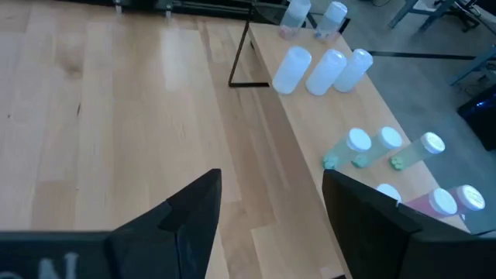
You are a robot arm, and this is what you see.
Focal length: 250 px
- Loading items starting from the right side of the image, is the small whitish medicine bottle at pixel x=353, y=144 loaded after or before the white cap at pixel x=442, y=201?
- After
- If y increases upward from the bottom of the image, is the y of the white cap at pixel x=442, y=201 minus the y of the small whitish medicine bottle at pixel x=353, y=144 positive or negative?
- Negative
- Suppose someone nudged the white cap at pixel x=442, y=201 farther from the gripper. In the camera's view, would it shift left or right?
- Right
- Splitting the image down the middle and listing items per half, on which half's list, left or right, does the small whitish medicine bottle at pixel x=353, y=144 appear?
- Right
